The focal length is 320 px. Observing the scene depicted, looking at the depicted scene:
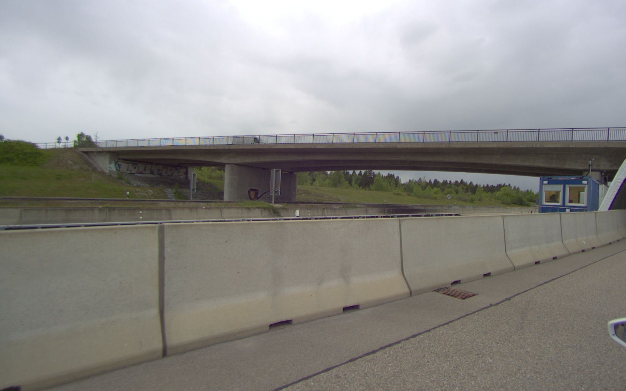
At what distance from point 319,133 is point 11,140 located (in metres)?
46.7

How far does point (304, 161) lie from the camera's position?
152 feet

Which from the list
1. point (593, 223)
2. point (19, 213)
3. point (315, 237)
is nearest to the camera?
point (315, 237)

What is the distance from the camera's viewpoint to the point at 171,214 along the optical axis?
66.3 ft

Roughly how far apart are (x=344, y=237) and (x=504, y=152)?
3370cm

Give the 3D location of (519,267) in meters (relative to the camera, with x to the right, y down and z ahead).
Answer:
(4.49, 1.49, 7.08)

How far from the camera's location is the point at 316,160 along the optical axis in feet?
149

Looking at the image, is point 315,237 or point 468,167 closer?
point 315,237

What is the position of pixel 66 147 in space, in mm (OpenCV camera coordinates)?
(-42441, -8298, 54765)

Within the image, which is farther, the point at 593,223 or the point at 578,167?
the point at 578,167

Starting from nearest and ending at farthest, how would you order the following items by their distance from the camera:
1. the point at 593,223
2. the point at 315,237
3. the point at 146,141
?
the point at 315,237, the point at 593,223, the point at 146,141

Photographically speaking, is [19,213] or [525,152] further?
[525,152]

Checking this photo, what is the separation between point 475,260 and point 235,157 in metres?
41.6

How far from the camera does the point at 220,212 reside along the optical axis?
22.7 meters

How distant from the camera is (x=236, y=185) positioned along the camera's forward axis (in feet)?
148

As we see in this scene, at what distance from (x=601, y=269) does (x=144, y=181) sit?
2278 inches

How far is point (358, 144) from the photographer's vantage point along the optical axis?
35.7 meters

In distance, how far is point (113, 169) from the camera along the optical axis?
54.1 metres

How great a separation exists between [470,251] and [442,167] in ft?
133

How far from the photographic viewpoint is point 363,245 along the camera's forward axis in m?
4.64

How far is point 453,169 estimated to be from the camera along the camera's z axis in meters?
43.4

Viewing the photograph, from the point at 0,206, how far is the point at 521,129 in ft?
123

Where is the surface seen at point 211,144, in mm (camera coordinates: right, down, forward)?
(-15358, -7541, 47572)
